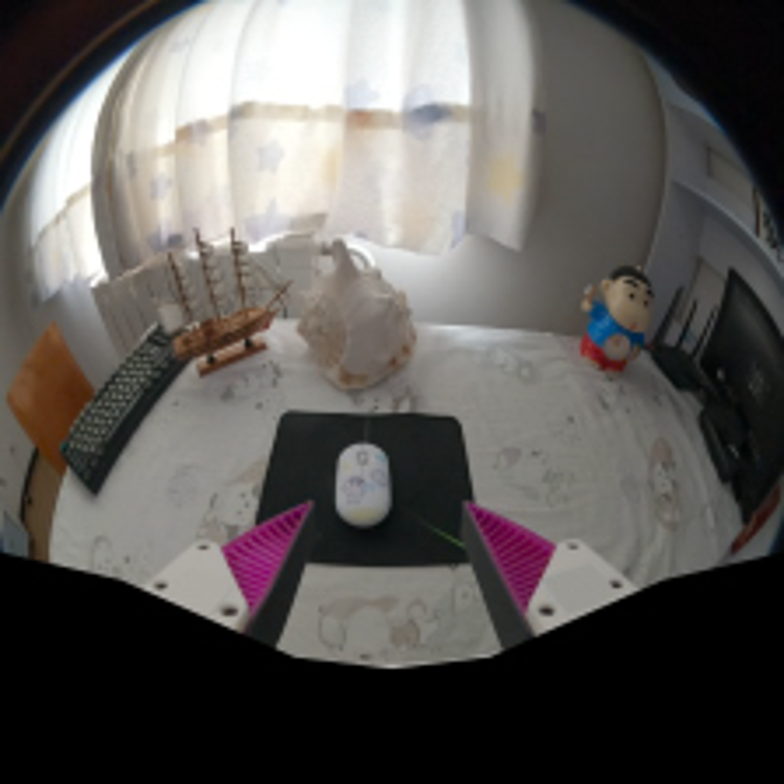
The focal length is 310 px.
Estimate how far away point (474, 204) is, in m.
0.600
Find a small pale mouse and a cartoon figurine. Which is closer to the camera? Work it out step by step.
Small pale mouse: pixel (362, 484), depth ≈ 30.9 cm
Cartoon figurine: pixel (614, 337), depth ≈ 47.5 cm
Depths: 30.9 < 47.5
Closer: small pale mouse
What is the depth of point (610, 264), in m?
0.671
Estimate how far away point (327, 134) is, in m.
0.486
